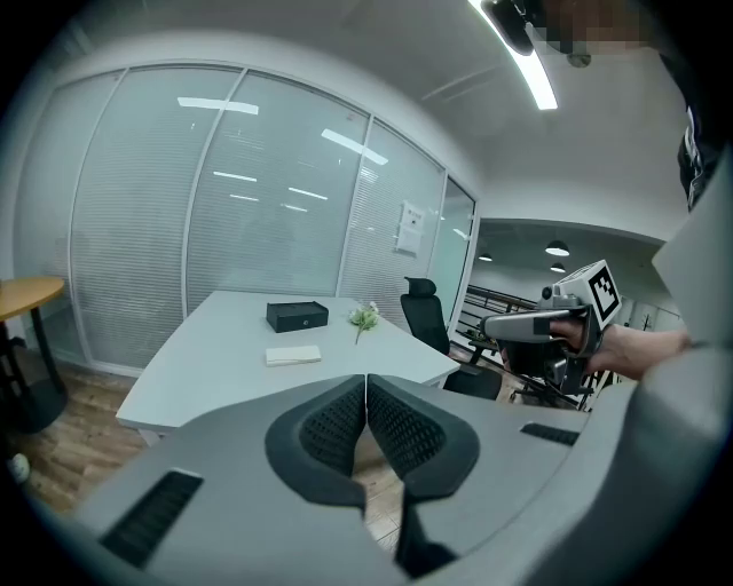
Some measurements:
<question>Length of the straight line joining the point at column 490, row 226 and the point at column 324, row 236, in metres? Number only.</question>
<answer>3.598</answer>
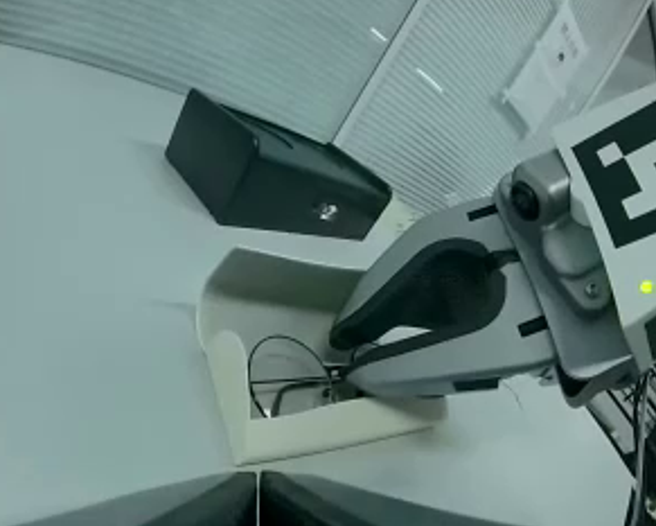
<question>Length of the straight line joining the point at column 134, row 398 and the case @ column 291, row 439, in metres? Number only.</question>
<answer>0.070</answer>
